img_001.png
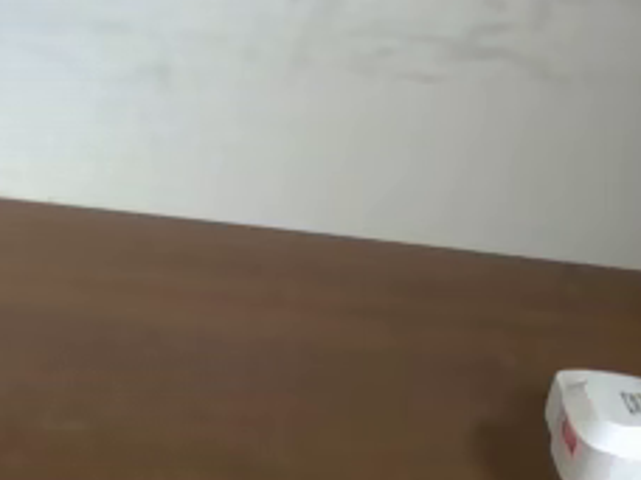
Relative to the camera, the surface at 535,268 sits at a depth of 629 millimetres.
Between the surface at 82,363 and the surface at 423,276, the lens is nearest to the surface at 82,363.
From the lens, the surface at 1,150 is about 607 millimetres away.
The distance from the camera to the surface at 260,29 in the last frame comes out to 573 millimetres.
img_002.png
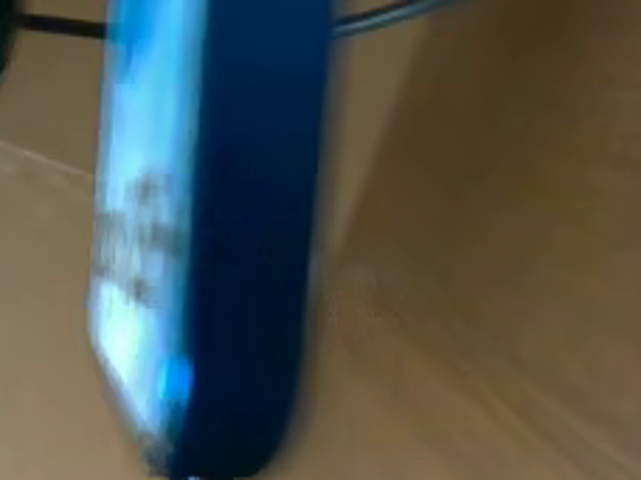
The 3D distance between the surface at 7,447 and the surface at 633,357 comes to 606 millimetres.
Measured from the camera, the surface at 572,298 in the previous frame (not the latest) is 594 millimetres away.
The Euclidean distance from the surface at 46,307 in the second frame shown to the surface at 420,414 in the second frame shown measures 376 millimetres.
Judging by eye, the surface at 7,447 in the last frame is 838 millimetres from the camera.
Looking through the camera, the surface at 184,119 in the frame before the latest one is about 598 millimetres away.
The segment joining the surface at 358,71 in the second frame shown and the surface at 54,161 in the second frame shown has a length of 286 millimetres.
